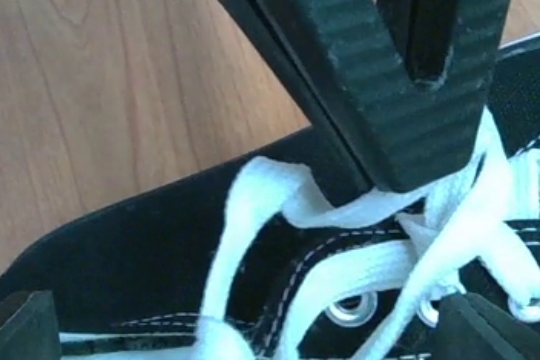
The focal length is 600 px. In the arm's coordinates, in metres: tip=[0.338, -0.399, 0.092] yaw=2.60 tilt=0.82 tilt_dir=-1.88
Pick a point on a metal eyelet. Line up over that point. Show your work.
Metal eyelet: pixel (352, 311)
Going straight down, the gripper lands at: (266, 333)
Error right in the image ≈ 0.015 m
Error up in the image ≈ 0.004 m
Image right, in the arm's axes = (cos(yaw), sin(yaw)) = (cos(2.60), sin(2.60)) = (-0.857, 0.516)
Image up, in the arm's axes = (-sin(yaw), cos(yaw)) = (-0.516, -0.857)
Move = error right × image right + error up × image up = 0.015 × (-0.857, 0.516) + 0.004 × (-0.516, -0.857) = (-0.015, 0.004) m
Goal = tip + move = (0.338, -0.399) + (-0.015, 0.004) = (0.323, -0.395) m
Length of the move = √((-0.015)² + 0.004²) = 0.016 m
Already lined up (within 0.02 m)? 0.016 < 0.02, so yes
